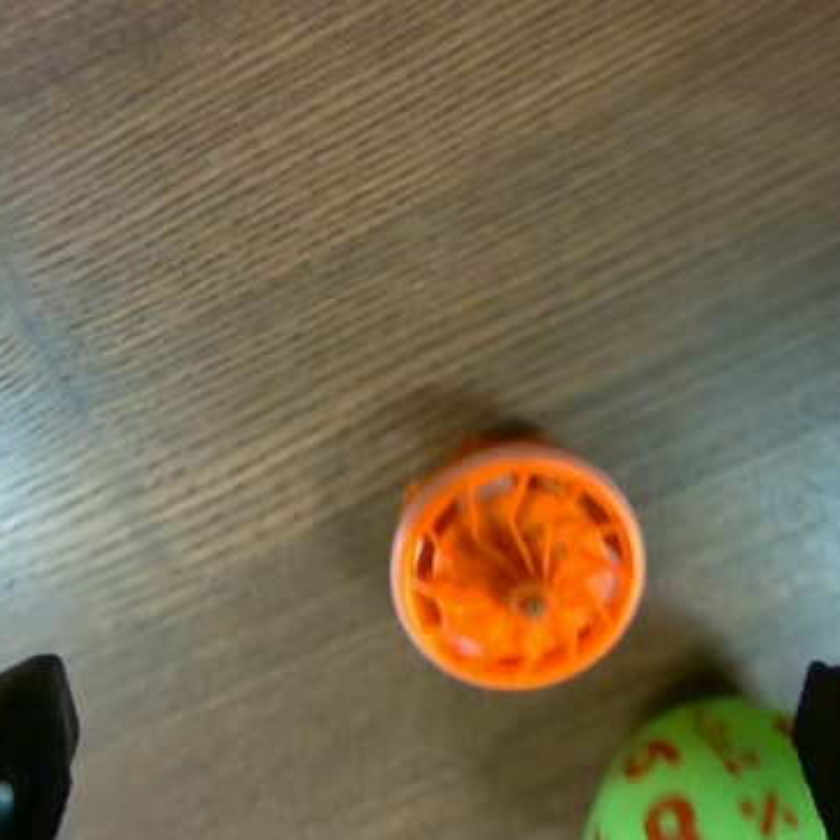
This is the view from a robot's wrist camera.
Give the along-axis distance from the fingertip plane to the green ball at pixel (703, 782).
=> That'd be 3.1 cm.
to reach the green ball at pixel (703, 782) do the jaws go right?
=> yep
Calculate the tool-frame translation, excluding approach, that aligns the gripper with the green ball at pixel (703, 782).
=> It's 4.8 cm to the right and 5.3 cm down in the gripper's frame.
